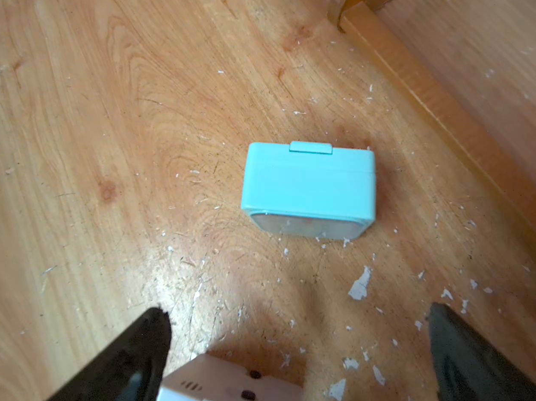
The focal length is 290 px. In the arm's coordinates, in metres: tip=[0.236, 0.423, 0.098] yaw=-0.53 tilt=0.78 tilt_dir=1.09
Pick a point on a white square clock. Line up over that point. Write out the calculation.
White square clock: pixel (228, 391)
Spot straight below the gripper: (304, 294)
Offset right in the image ≈ -0.033 m
Offset up in the image ≈ -0.033 m
Image right, in the arm's axes = (cos(yaw), sin(yaw)) = (cos(-0.53), sin(-0.53)) = (0.863, -0.506)
Image up, in the arm's axes = (-sin(yaw), cos(yaw)) = (0.506, 0.863)
Move = offset right × image right + offset up × image up = -0.033 × (0.863, -0.506) + (-0.033) × (0.506, 0.863) = (-0.045, -0.012) m
New position = tip + move = (0.236, 0.423) + (-0.045, -0.012) = (0.191, 0.411) m
Distance to move = √((-0.045)² + (-0.012)²) = 0.047 m
Lined up to begin with (within 0.02 m)? 0.047 ≥ 0.02, so no
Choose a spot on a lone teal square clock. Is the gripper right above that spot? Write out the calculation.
Lone teal square clock: pixel (308, 186)
Spot straight below the gripper: (304, 294)
Offset right in the image ≈ 0.003 m
Offset up in the image ≈ 0.047 m
Image right, in the arm's axes = (cos(yaw), sin(yaw)) = (cos(-0.53), sin(-0.53)) = (0.863, -0.506)
Image up, in the arm's axes = (-sin(yaw), cos(yaw)) = (0.506, 0.863)
Move = offset right × image right + offset up × image up = 0.003 × (0.863, -0.506) + 0.047 × (0.506, 0.863) = (0.026, 0.039) m
New position = tip + move = (0.236, 0.423) + (0.026, 0.039) = (0.262, 0.462) m
Distance to move = √(0.026² + 0.039²) = 0.047 m
Lined up (within 0.02 m)? 0.047 ≥ 0.02, so no
